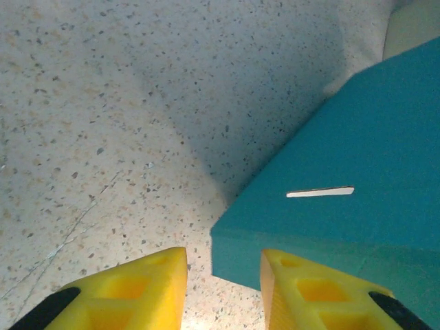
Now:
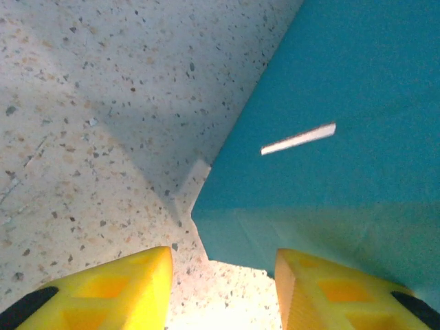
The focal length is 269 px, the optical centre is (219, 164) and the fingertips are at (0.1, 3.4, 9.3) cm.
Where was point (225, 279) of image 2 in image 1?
[219, 298]
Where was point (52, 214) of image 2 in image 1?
[112, 230]
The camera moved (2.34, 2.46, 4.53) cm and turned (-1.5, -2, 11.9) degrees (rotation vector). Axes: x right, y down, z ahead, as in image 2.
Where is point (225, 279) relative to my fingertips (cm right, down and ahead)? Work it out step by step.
Match in image 1: (219, 298)
Lens distortion: small
Without the rotation = (219, 298) rotated by (1.5, 2, -11.9) degrees = (255, 286)
Disparity in x = 255 − 225 = 30 px
Pixels from centre = 255 − 219 = 36 px
Depth = (focal length × move right − pixels from centre × move ahead) ÷ disparity = (269 × 2.34 − 36 × 4.53) ÷ 30 = (629.46 − 163.08) ÷ 30 = 466.38 ÷ 30 = 15.5 cm
Right of the camera = (x − centre x) × depth ÷ focal length = (225 − 219) × 15.5 ÷ 269 = 0.3 cm
Down from the camera = (y − centre y) × depth ÷ focal length = (279 − 164) × 15.5 ÷ 269 = 6.6 cm
Offset = (right, down, depth) − fingertips = (0.3, 6.6, 15.5) − (0.1, 3.4, 9.3) = (0.2, 3.2, 6.2) cm
Is that point where the fingertips would close? no
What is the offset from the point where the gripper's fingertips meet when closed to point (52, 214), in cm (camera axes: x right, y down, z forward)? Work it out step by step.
Match in image 1: (112, 230)
Lens distortion: small
Without the rotation = (112, 230) rotated by (1.5, 2, -11.9) degrees = (138, 241)
Disparity in x = 138 − 52 = 86 px
Pixels from centre = 138 − 219 = -81 px
Depth = (focal length × move right − pixels from centre × move ahead) ÷ disparity = (269 × 2.34 − (-81) × 4.53) ÷ 86 = (629.46 − (-366.93)) ÷ 86 = 996.39 ÷ 86 = 11.6 cm
Right of the camera = (x − centre x) × depth ÷ focal length = (52 − 219) × 11.6 ÷ 269 = -7.2 cm
Down from the camera = (y − centre y) × depth ÷ focal length = (214 − 164) × 11.6 ÷ 269 = 2.2 cm
Offset = (right, down, depth) − fingertips = (-7.2, 2.2, 11.6) − (0.1, 3.4, 9.3) = (-7.3, -1.2, 2.3) cm
Is that point where the fingertips would close? no
